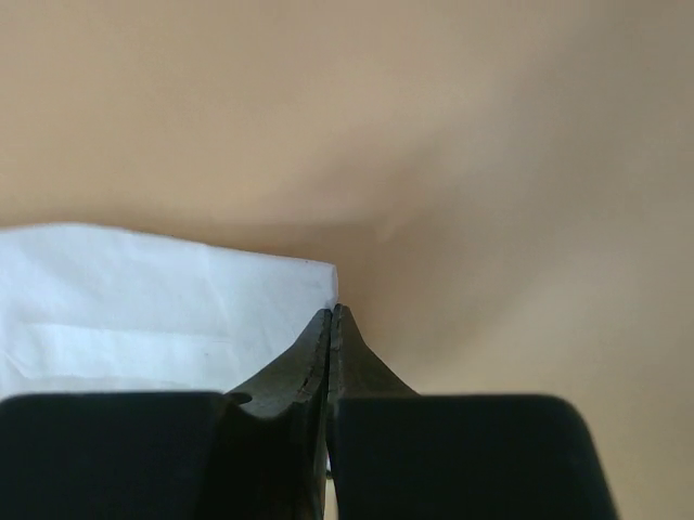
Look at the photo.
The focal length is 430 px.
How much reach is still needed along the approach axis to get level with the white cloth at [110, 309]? In the gripper's forward direction, the gap from the tips to the white cloth at [110, 309] measures 1.8 cm.
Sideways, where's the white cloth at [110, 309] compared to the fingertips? The off-center distance of the white cloth at [110, 309] from the gripper centerline is 9.4 cm left.
